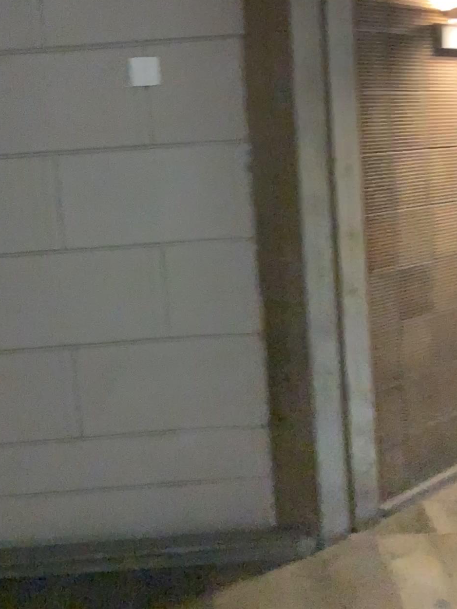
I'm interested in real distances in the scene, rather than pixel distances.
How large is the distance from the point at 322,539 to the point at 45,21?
2.35m

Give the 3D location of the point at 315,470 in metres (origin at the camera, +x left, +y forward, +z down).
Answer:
(-0.35, 3.17, 0.66)

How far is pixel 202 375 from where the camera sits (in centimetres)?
327

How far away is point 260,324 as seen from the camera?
10.5 ft

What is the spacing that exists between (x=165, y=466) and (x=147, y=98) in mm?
1535

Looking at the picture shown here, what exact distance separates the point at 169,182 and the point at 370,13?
110 cm

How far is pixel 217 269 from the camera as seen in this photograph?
125 inches

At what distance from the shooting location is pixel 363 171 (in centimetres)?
323

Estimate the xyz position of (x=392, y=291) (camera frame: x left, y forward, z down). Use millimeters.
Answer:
(-720, 3429, -58)

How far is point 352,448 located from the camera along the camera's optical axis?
3.34 m

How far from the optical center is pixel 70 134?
3.08 metres

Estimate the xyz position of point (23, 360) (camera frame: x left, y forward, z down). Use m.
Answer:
(0.85, 3.25, 0.23)

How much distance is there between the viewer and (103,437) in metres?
3.32

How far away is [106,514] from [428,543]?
132cm

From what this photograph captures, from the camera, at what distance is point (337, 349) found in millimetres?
3199

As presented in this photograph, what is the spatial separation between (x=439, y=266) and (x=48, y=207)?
5.94ft

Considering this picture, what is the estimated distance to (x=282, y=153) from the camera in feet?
9.77
